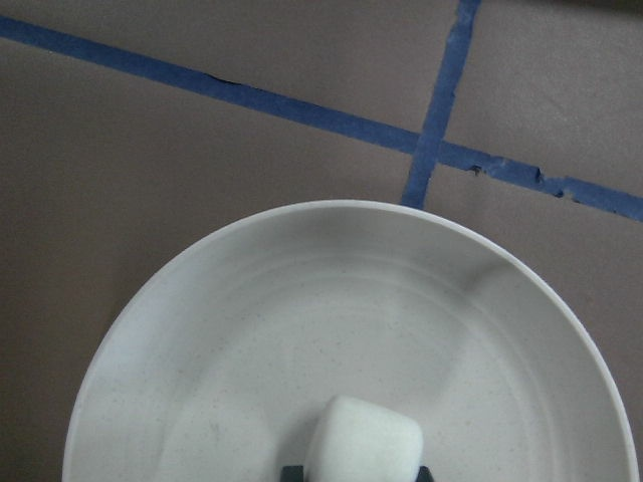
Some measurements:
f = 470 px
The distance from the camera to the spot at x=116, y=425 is 17.8 centimeters.
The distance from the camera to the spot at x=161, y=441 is 18.6 centimeters.
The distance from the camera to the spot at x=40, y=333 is 20.0 centimeters.
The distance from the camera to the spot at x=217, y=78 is 20.9 centimeters.
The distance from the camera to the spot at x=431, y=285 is 18.4 centimeters.
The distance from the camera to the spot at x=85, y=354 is 19.8 centimeters.
